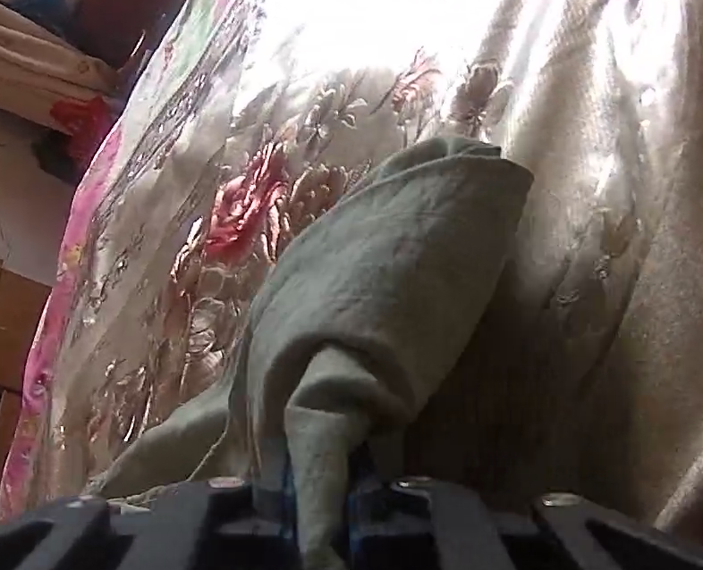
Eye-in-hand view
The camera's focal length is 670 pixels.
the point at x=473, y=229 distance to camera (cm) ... 14.9
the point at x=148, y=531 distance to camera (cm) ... 7.8
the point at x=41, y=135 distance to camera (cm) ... 255.5
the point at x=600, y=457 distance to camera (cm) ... 15.0
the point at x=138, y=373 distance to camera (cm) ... 54.4
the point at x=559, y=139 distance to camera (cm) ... 21.1
